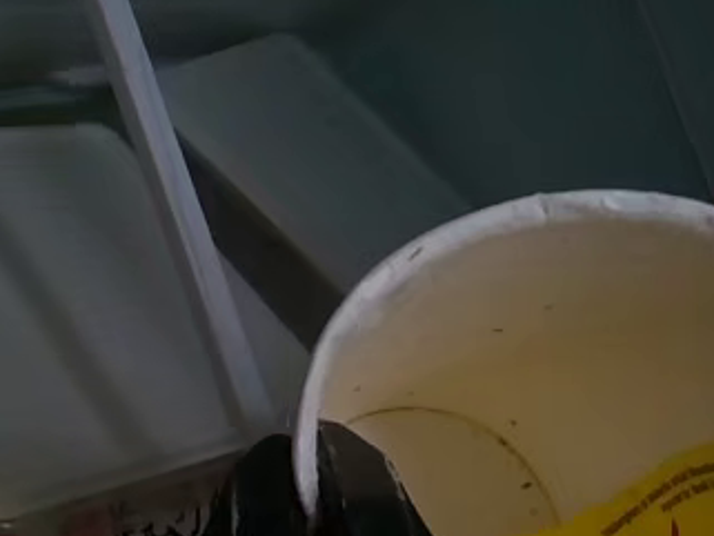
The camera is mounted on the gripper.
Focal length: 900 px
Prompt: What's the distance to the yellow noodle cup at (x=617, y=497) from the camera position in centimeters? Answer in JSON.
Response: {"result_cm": 14.3}

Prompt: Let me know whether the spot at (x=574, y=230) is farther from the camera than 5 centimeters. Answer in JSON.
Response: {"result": true}

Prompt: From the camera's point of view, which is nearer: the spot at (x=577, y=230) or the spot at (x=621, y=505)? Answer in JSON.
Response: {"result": "spot at (x=577, y=230)"}

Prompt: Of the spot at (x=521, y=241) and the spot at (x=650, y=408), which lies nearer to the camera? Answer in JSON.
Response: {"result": "spot at (x=521, y=241)"}

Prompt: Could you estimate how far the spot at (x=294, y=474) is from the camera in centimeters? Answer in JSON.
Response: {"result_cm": 8.7}

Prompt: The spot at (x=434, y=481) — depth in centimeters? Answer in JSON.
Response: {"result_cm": 15.2}

